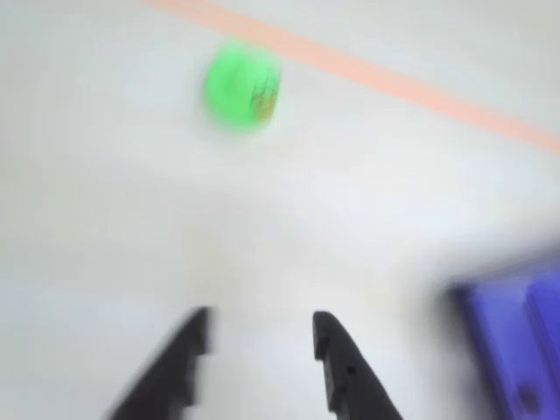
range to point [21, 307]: 18.1 centimeters
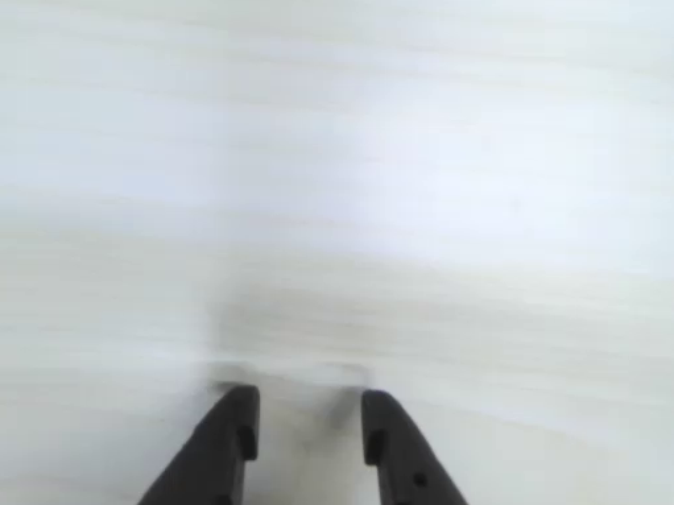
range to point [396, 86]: 12.7 centimeters
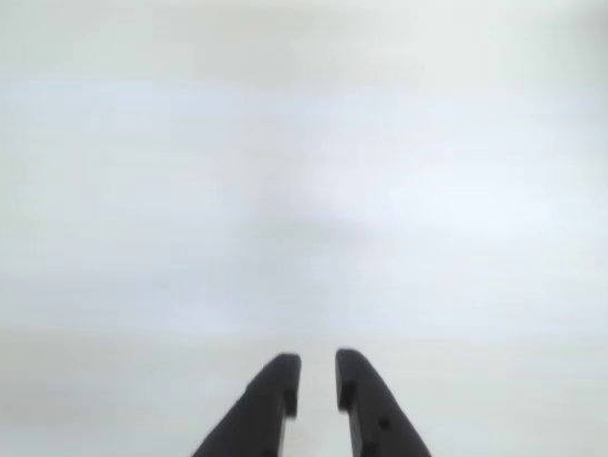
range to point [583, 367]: 17.5 centimeters
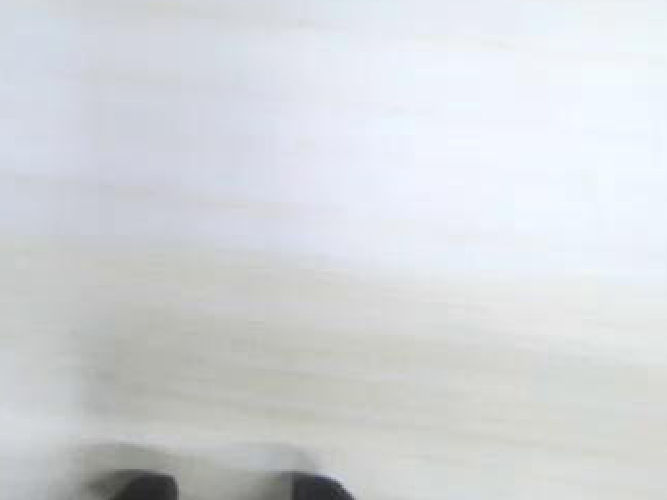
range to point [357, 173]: 12.6 centimeters
